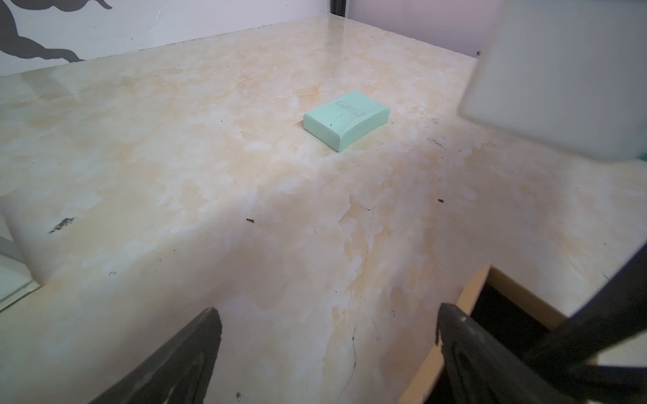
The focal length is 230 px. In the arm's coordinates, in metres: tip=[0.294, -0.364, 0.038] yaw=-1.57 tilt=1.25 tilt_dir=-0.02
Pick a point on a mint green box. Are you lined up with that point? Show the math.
Mint green box: at (344, 118)
Going straight down, the gripper lands at: (323, 340)
Error right in the image ≈ 0.019 m
Error up in the image ≈ 0.175 m
Image right, in the arm's axes = (cos(yaw), sin(yaw)) = (cos(-1.57), sin(-1.57)) = (0.001, -1.000)
Image up, in the arm's axes = (-sin(yaw), cos(yaw)) = (1.000, 0.001)
Move = error right × image right + error up × image up = 0.019 × (0.001, -1.000) + 0.175 × (1.000, 0.001) = (0.175, -0.019) m
Target = tip + move = (0.294, -0.364) + (0.175, -0.019) = (0.469, -0.383) m
Length of the move = √(0.175² + (-0.019)²) = 0.176 m
Lined up (within 0.02 m)? 0.176 ≥ 0.02, so no
